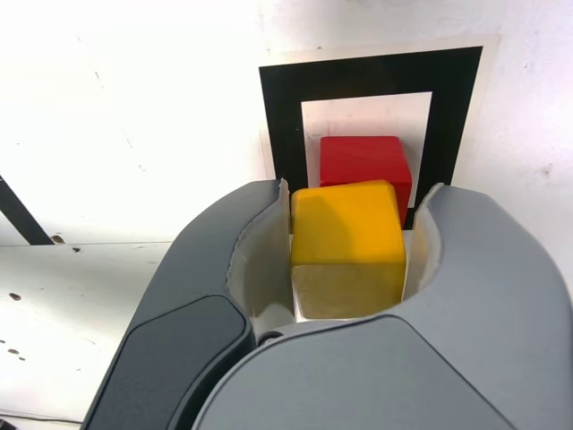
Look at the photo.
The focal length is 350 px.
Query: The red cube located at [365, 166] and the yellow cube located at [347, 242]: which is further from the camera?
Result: red cube
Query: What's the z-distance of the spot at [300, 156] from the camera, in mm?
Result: 189
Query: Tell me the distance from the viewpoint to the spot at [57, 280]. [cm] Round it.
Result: 28
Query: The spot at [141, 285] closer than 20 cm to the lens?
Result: no
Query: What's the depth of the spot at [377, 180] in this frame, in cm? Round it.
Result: 15
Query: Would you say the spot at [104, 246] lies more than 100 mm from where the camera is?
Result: yes
